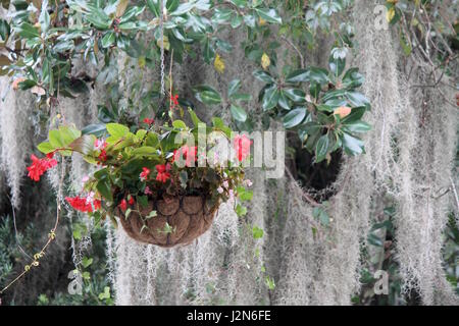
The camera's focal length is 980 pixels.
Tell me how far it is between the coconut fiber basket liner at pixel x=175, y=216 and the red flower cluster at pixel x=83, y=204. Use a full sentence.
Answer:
Going straight from the coconut fiber basket liner at pixel x=175, y=216 to the red flower cluster at pixel x=83, y=204 covers 1.0 ft.
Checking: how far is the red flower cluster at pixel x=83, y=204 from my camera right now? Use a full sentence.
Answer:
Along the camera's viewing axis, the red flower cluster at pixel x=83, y=204 is 10.7 ft out.
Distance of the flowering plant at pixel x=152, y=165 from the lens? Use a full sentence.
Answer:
The depth of the flowering plant at pixel x=152, y=165 is 10.4 ft.
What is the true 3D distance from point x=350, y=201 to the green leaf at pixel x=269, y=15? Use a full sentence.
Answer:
Going straight from point x=350, y=201 to the green leaf at pixel x=269, y=15 covers 4.4 ft.
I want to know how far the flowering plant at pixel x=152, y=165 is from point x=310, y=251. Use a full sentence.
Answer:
Taking depth into account, the flowering plant at pixel x=152, y=165 and point x=310, y=251 are 5.4 ft apart.
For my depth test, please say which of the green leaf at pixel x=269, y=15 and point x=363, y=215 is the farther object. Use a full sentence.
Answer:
Ranking the green leaf at pixel x=269, y=15 and point x=363, y=215 by depth, the farther comes out as point x=363, y=215.
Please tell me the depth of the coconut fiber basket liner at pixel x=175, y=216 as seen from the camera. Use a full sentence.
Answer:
From the lens, the coconut fiber basket liner at pixel x=175, y=216 is about 10.7 ft away.
